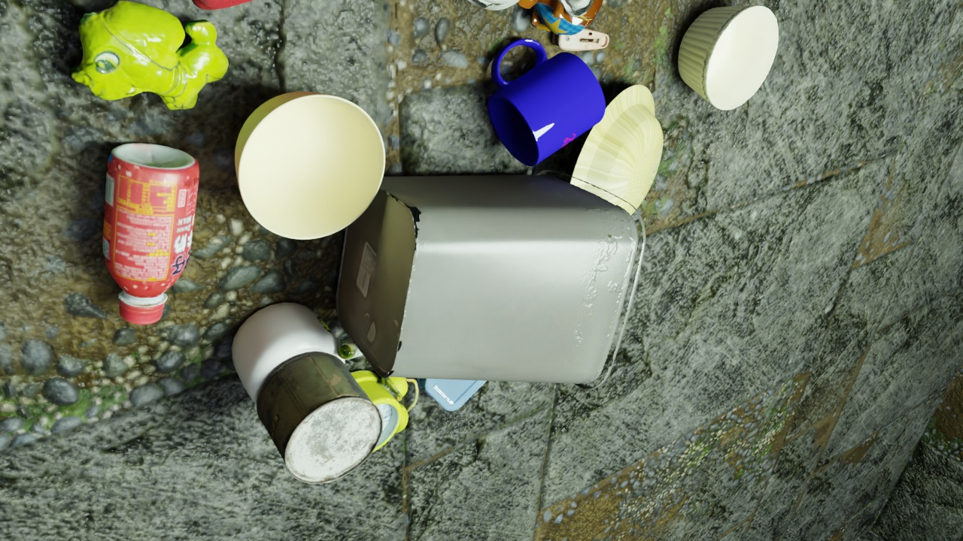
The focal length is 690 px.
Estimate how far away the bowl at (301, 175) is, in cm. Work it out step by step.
Endpoints: (234, 164), (386, 164)
True span ≈ 12.2 cm
Apparent span = 386 − 234 = 152 px
Distance = focal length × true span ÷ apparent span = 690 × 12.2 ÷ 152 = 55.4 cm
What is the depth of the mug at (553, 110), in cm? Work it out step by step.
Endpoints: (507, 44), (571, 141)
True span ≈ 11.3 cm
Apparent span = √((571 − 507)² + (141 − 44)²) = 116 px
Distance = focal length × true span ÷ apparent span = 690 × 11.3 ÷ 116 = 67.2 cm
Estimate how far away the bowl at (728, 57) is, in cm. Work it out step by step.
Endpoints: (728, 6), (728, 110)
True span ≈ 11.9 cm
Apparent span = 110 − 6 = 104 px
Distance = focal length × true span ÷ apparent span = 690 × 11.9 ÷ 104 = 79.0 cm
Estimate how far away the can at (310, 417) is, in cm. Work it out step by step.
Endpoints: (288, 359), (349, 471)
True span ≈ 11.3 cm
Apparent span = √((349 − 288)² + (471 − 359)²) = 128 px
Distance = focal length × true span ÷ apparent span = 690 × 11.3 ÷ 128 = 60.9 cm
